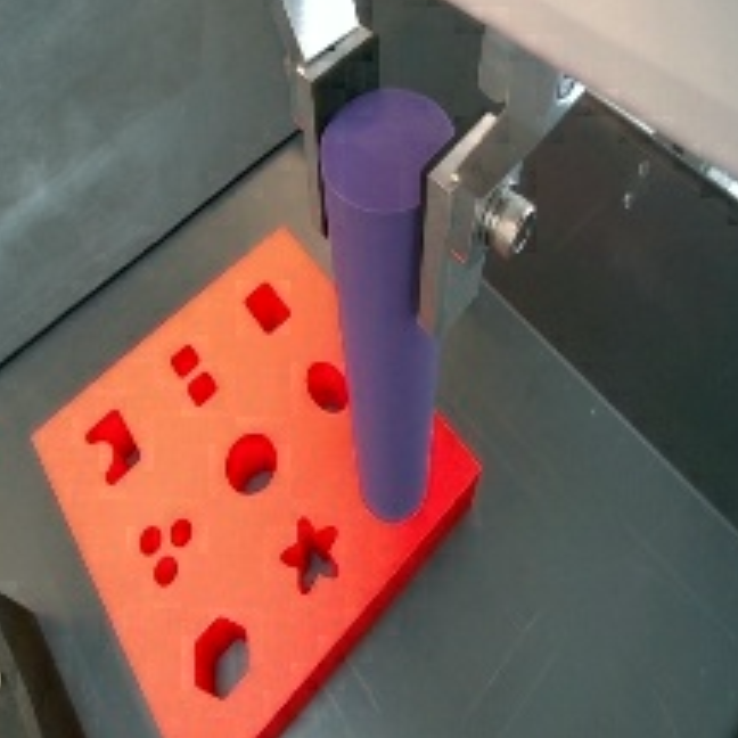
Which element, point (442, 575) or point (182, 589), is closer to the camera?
point (182, 589)

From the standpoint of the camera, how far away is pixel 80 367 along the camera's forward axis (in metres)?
0.46

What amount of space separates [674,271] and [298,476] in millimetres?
276

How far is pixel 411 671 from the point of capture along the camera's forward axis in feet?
1.18

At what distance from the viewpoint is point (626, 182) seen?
363 mm

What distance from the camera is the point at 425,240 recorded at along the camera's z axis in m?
0.12

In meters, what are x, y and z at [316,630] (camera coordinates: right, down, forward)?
(-0.032, 0.119, 0.324)

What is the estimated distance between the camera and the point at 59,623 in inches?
14.77

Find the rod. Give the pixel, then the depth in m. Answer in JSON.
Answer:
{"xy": [380, 339], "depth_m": 0.150}

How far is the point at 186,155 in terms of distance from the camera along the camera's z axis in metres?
0.52

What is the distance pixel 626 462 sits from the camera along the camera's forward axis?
16.42 inches

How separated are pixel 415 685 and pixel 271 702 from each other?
0.329ft

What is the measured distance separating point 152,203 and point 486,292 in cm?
32.5

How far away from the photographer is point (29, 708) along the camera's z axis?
0.30 m

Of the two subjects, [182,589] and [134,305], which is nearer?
[182,589]

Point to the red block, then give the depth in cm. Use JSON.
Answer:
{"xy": [244, 476], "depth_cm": 39.6}

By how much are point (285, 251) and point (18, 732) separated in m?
0.32

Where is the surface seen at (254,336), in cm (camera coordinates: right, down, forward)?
(-8.9, -1.9, 41.2)

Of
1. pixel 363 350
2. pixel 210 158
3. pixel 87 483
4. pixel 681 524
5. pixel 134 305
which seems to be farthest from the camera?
pixel 210 158
